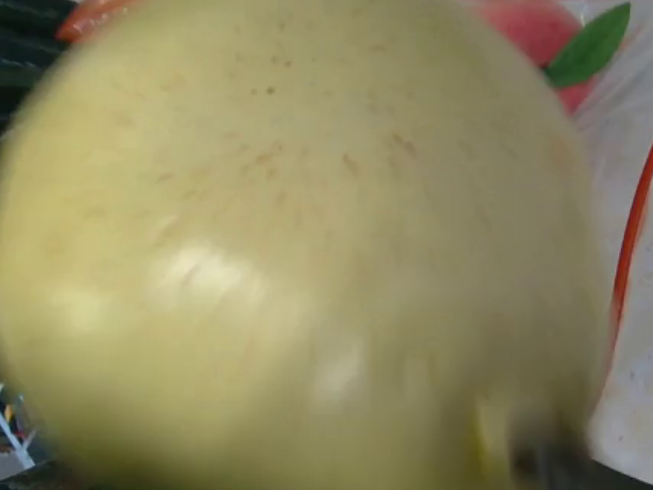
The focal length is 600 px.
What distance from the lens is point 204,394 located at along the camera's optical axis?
0.272ft

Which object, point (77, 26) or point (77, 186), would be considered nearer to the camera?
point (77, 186)

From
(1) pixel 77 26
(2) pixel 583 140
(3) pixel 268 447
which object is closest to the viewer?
(3) pixel 268 447

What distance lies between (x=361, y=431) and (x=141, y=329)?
1.35 inches

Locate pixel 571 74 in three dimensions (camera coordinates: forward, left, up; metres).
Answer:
(0.301, -0.122, 0.085)

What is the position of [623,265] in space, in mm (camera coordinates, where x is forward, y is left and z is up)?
(284, -143, -10)

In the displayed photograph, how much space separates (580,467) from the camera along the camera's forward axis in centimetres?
8.1

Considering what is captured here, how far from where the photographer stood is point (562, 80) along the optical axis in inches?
11.89

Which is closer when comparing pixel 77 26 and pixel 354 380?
pixel 354 380

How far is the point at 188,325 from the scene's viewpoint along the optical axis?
0.084m

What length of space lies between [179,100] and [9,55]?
0.037 m

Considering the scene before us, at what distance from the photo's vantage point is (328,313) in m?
0.084

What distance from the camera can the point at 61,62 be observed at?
0.111 metres

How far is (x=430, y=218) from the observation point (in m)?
0.091

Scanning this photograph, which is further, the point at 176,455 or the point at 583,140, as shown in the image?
the point at 583,140

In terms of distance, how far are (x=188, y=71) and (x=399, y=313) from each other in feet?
0.161

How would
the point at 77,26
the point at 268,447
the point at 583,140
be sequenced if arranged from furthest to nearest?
the point at 583,140, the point at 77,26, the point at 268,447

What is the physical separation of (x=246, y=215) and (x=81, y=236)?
0.081 ft

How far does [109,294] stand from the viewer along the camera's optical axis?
0.283 ft

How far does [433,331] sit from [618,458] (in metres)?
0.239

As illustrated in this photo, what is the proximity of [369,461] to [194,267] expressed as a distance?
0.037 m

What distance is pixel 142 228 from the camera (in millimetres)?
88

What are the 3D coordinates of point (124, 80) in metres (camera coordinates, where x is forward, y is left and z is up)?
(0.095, 0.031, 0.025)
